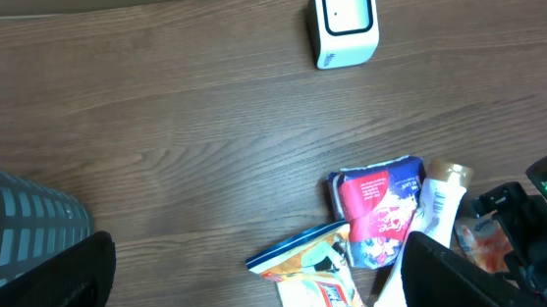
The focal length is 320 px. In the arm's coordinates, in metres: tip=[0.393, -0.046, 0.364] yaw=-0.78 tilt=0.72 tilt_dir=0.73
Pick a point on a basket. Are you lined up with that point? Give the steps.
Basket: pixel (10, 230)
Where the gripper would land, going straight down: (238, 227)
Error right in the image: about -0.179 m
Error up in the image: about 0.000 m
Image right, in the arm's axes = (cos(yaw), sin(yaw)) = (cos(-0.78), sin(-0.78)) = (0.711, -0.703)
Image up, in the arm's axes = (-sin(yaw), cos(yaw)) = (0.703, 0.711)
Move = error right * image right + error up * image up = -0.179 * (0.711, -0.703) + 0.000 * (0.703, 0.711) = (-0.127, 0.126) m
Target = tip + move = (0.393, -0.046) + (-0.127, 0.126) = (0.266, 0.080) m
Distance to move = sqrt((-0.127)^2 + 0.126^2) = 0.179 m
Lined up (within 0.02 m)? 0.179 >= 0.02, so no
